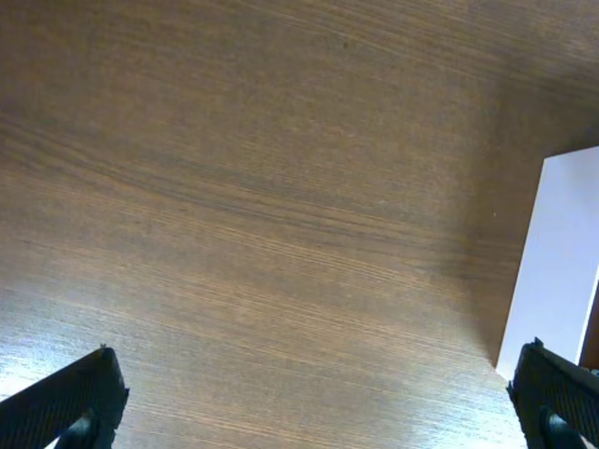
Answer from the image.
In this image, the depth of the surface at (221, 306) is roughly 0.346 meters.
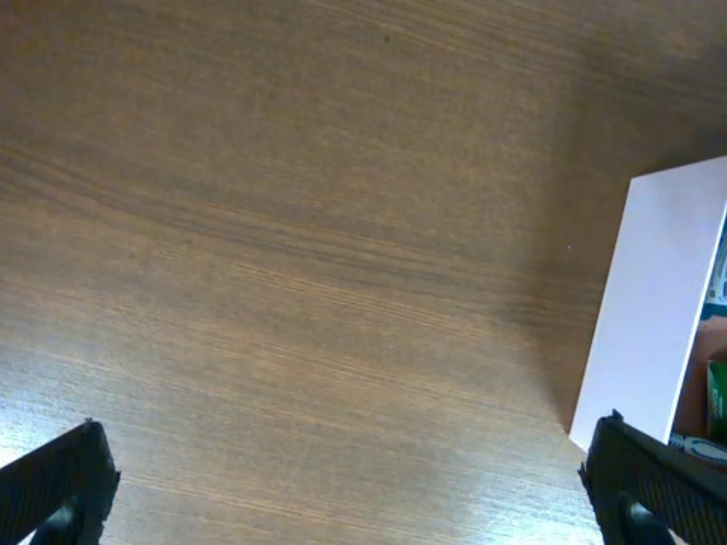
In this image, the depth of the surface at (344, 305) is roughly 0.341 meters.
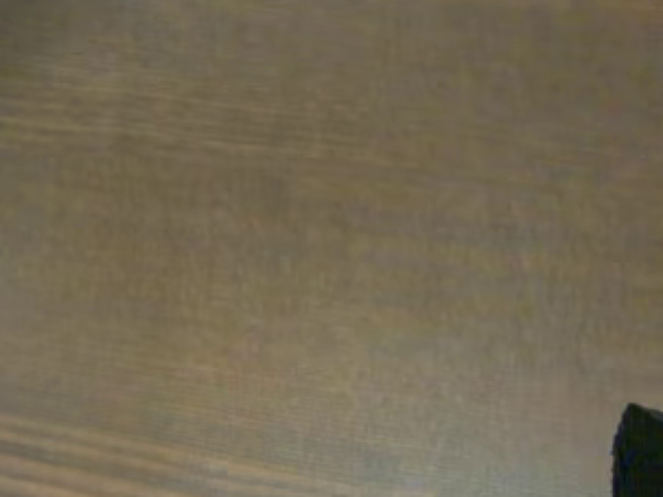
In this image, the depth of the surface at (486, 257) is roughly 0.366 meters.
